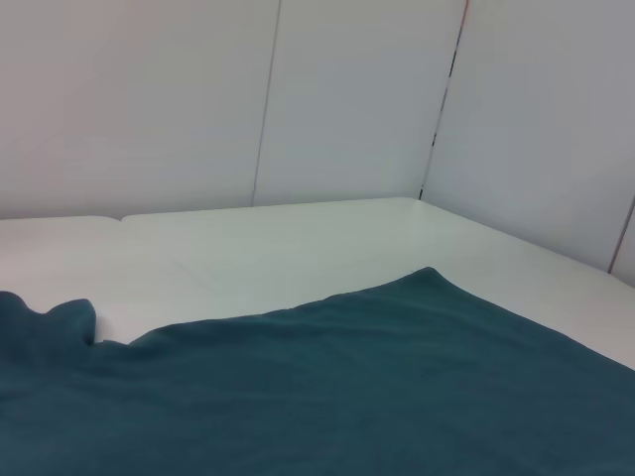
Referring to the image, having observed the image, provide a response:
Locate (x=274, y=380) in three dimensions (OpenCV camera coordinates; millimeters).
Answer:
(-38, 108, 460)

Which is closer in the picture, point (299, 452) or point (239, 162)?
point (299, 452)

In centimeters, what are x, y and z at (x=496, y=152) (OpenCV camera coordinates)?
(30.2, -15.3, 105.6)

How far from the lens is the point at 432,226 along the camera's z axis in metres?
1.002

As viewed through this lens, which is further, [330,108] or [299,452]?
[330,108]

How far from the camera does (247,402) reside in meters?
0.427

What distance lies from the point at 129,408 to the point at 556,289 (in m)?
0.599

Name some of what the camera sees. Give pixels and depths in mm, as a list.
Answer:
- shirt [347, 398]: 454 mm

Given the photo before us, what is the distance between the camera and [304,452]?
0.386 meters

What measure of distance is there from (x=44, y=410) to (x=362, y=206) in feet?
2.394

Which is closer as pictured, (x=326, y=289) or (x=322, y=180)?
(x=326, y=289)

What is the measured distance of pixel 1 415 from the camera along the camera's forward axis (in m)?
0.364

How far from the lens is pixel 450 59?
1.100 meters

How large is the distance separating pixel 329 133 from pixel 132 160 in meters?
0.337

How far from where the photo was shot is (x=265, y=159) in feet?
3.065

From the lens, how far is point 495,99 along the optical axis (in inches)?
41.28

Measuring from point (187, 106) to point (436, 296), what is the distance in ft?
1.375

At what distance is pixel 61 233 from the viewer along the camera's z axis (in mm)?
687
